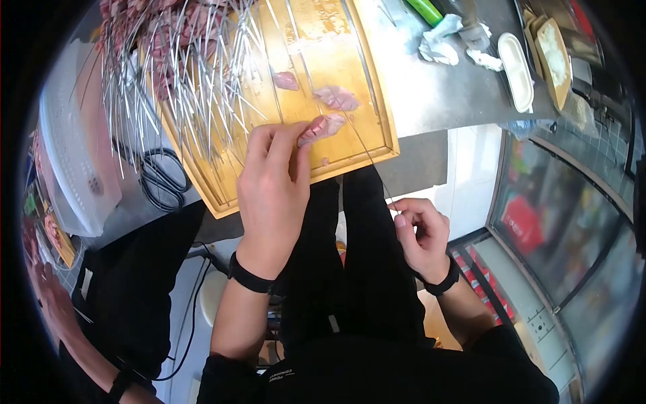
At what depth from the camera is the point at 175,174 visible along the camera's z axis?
0.724 feet

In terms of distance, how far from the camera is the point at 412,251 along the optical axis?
23.4 centimetres

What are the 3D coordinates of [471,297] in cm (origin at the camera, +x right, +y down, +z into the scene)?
(22.0, 14.7, 25.9)

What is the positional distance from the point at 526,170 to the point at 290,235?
1628 millimetres

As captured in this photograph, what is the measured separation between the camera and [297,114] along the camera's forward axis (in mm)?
212

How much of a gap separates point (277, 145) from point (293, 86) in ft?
0.251

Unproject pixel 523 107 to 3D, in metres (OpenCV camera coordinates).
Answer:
(0.340, -0.179, 0.221)

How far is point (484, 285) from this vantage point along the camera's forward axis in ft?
4.232

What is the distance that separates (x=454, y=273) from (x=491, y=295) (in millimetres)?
1572

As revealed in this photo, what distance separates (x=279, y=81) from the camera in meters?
0.180

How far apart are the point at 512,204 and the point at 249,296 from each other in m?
1.825

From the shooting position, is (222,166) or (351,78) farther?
(222,166)

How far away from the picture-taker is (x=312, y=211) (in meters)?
0.631

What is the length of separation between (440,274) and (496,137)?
1.452 metres

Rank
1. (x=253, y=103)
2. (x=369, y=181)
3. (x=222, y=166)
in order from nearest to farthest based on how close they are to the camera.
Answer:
(x=253, y=103), (x=222, y=166), (x=369, y=181)

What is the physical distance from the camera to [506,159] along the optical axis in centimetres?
112.9

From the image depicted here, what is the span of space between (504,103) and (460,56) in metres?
0.135

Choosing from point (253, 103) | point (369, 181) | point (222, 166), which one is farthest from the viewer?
point (369, 181)

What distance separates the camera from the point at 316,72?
0.190m

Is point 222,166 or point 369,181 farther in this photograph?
point 369,181

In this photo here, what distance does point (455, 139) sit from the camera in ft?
3.589

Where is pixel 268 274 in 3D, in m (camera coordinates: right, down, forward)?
(-0.072, 0.071, 0.203)

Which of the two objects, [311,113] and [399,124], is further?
[399,124]
